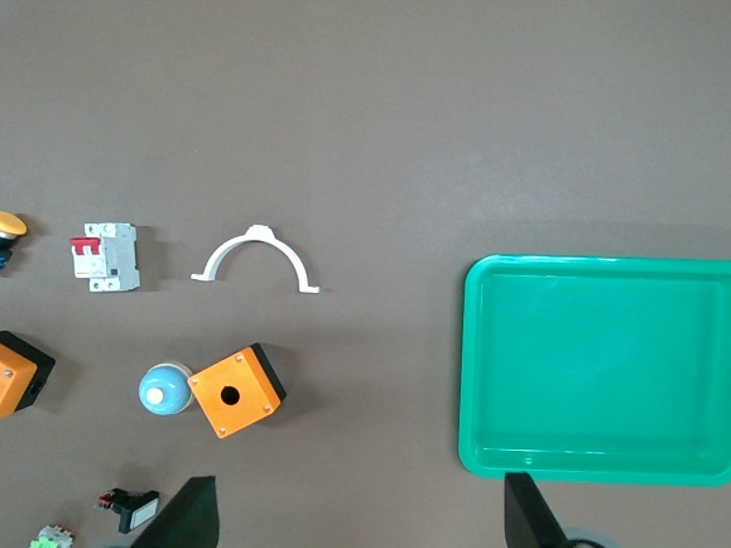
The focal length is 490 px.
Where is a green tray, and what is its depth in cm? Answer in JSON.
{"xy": [610, 366], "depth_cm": 58.3}
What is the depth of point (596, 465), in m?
0.58
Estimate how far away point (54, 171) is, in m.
0.59
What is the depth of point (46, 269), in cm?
59.9
